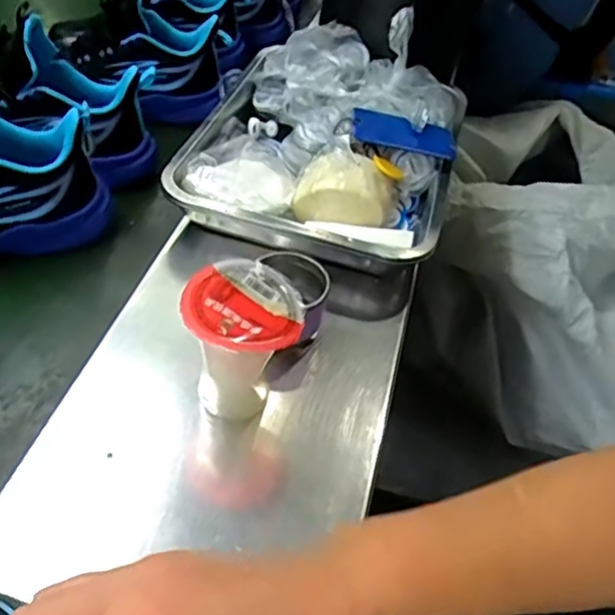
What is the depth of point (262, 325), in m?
0.421
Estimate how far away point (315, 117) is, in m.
0.644
